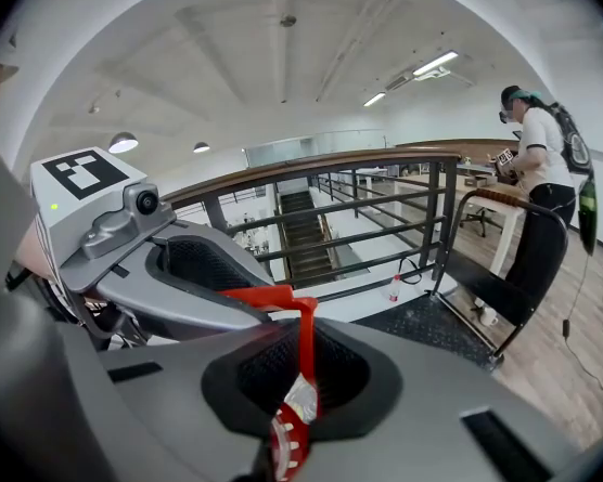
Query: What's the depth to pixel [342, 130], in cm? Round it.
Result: 552 centimeters or so.
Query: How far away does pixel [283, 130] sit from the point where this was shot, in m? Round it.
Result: Maybe 5.57 meters.
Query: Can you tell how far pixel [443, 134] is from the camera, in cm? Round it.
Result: Pixel [443, 134] sits about 312 centimeters away.
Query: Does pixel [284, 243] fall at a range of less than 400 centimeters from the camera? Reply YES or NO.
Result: NO
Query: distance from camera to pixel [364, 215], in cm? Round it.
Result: I'd estimate 222 centimeters.
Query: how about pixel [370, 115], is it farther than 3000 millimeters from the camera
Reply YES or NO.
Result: YES
